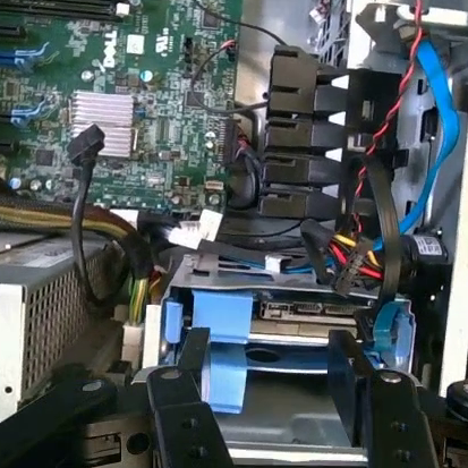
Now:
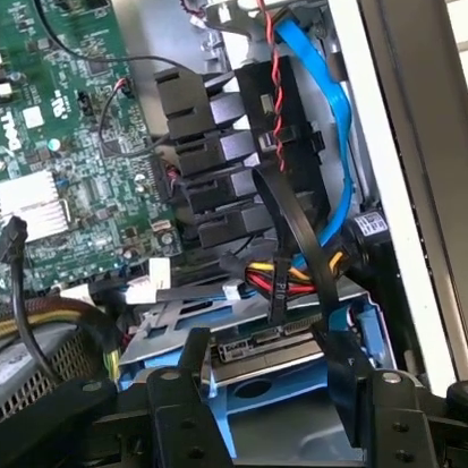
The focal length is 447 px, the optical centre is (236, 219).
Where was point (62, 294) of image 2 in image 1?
[113, 211]
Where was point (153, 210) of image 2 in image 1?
[212, 169]
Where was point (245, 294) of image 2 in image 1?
[285, 270]
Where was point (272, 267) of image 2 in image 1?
[355, 244]
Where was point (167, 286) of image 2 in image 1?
[211, 238]
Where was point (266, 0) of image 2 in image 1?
[423, 17]
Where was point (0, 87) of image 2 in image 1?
[120, 6]
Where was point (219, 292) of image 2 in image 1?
[260, 260]
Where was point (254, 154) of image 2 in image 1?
[338, 149]
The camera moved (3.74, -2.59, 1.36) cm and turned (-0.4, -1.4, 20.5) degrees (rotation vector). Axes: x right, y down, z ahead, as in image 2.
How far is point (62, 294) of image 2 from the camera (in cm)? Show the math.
In image 1: (113, 211)
Lens distortion: small
Without the rotation = (113, 211) rotated by (0.4, 1.4, -20.5) degrees = (129, 249)
Disparity in x = 129 - 62 = 67 px
Pixels from centre = 129 - 236 = -107 px
Depth = (focal length * move right - pixels from centre * move ahead) / disparity = (447 * 3.74 - (-107) * 1.36) / 67 = (1671.78 - (-145.52)) / 67 = 1817.3 / 67 = 27.1 cm
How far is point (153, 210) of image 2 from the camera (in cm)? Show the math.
In image 1: (212, 169)
Lens distortion: small
Without the rotation = (212, 169) rotated by (0.4, 1.4, -20.5) degrees = (206, 176)
Disparity in x = 206 - 153 = 53 px
Pixels from centre = 206 - 236 = -30 px
Depth = (focal length * move right - pixels from centre * move ahead) / disparity = (447 * 3.74 - (-30) * 1.36) / 53 = (1671.78 - (-40.8)) / 53 = 1712.58 / 53 = 32.3 cm
